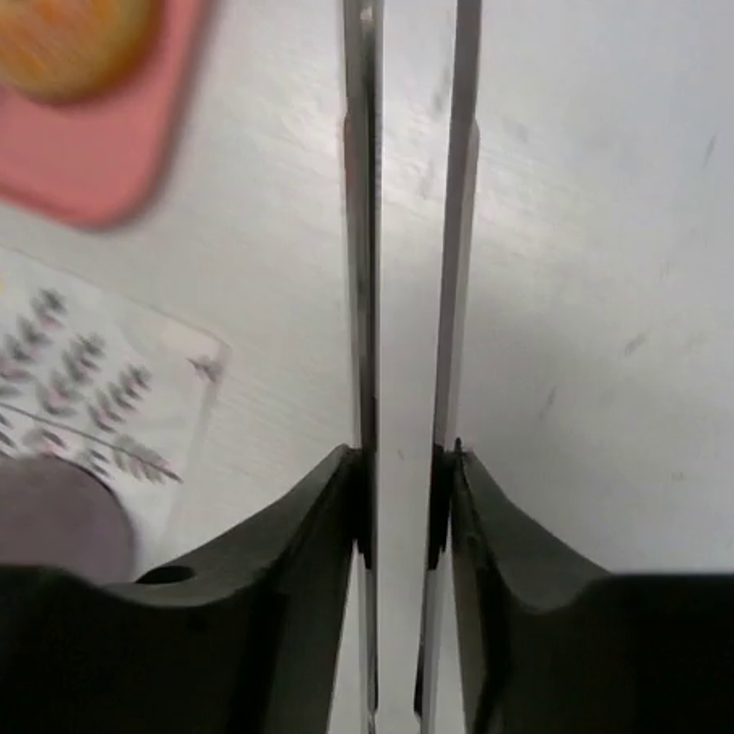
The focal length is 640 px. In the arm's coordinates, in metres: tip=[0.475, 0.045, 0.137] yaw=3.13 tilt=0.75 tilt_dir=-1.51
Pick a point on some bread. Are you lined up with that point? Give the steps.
Bread: pixel (50, 46)
Spot straight below the gripper: (433, 390)
Gap right in the picture ≈ -0.133 m
Gap up in the picture ≈ 0.125 m
Picture right, in the arm's axes = (cos(yaw), sin(yaw)) = (cos(3.13), sin(3.13)) = (-1.000, 0.012)
Picture up, in the arm's axes = (-sin(yaw), cos(yaw)) = (-0.012, -1.000)
Move = gap right * picture right + gap up * picture up = -0.133 * (-1.000, 0.012) + 0.125 * (-0.012, -1.000) = (0.132, -0.127) m
Target = tip + move = (0.475, 0.045) + (0.132, -0.127) = (0.607, -0.082) m
Distance to move = sqrt(0.132^2 + (-0.127)^2) = 0.183 m
Lined up (within 0.02 m)? 0.183 >= 0.02, so no
